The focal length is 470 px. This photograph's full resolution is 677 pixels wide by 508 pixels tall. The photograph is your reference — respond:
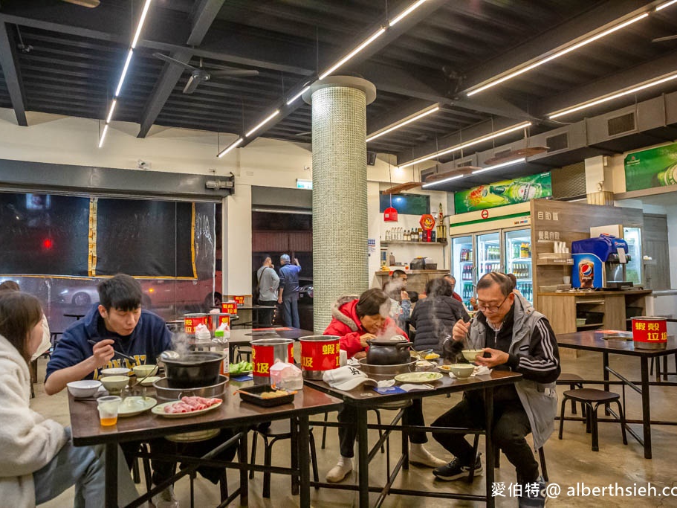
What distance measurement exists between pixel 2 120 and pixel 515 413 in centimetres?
930

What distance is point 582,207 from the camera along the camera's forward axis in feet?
29.7

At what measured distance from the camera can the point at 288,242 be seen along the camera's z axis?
1070 cm

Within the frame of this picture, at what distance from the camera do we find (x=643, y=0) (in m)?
5.23

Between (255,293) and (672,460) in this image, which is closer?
(672,460)

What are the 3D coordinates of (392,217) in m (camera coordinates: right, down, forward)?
(1.17, -0.80, 10.35)

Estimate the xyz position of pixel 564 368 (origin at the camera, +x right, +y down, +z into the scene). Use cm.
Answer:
(323, 164, 679)

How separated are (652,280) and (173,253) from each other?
9.89m

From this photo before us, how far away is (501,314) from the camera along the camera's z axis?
280 cm

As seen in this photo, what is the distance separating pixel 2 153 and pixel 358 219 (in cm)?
646

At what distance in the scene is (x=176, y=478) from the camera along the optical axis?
1.91 meters

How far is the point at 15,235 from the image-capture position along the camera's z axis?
857 centimetres

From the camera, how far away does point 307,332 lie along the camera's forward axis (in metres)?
4.81

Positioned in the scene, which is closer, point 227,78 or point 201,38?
point 201,38

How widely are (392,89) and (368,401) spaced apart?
5.88 meters

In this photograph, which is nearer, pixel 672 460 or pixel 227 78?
pixel 672 460

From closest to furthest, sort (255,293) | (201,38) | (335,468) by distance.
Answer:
(335,468) < (201,38) < (255,293)

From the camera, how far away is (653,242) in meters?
9.99

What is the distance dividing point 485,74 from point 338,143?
2.56 meters

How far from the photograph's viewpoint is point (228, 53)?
5884 mm

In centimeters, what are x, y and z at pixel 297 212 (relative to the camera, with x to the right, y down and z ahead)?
(-93, -94, 1063)

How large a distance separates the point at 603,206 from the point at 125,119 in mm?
9357

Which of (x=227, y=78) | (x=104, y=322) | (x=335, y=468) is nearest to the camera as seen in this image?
(x=104, y=322)
